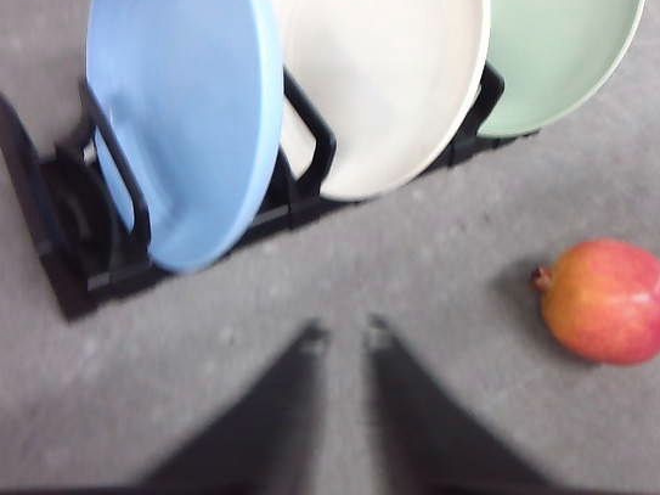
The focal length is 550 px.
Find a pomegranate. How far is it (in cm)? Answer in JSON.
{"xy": [610, 301], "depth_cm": 33.1}
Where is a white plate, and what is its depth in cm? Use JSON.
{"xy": [379, 46], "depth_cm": 37.8}
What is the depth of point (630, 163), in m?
0.505
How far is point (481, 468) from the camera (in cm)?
7.2
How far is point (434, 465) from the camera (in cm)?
7.2
